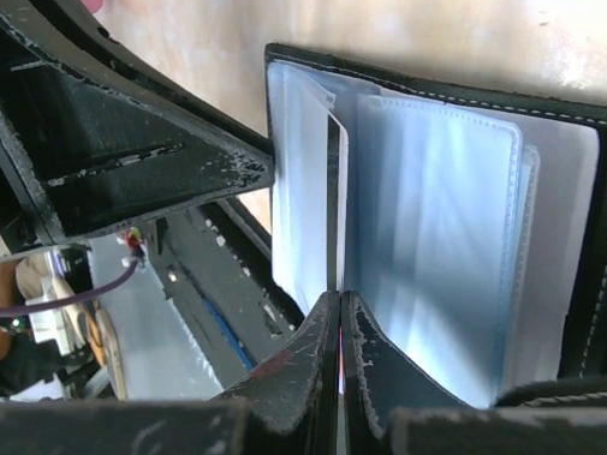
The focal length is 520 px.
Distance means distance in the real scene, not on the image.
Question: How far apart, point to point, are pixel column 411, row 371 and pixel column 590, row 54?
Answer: Best guess: 72 millimeters.

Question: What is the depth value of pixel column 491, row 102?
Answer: Depth: 117 millimeters.

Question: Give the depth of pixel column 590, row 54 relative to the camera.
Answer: Estimated at 98 millimeters.

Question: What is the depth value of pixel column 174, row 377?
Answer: Around 493 millimeters.

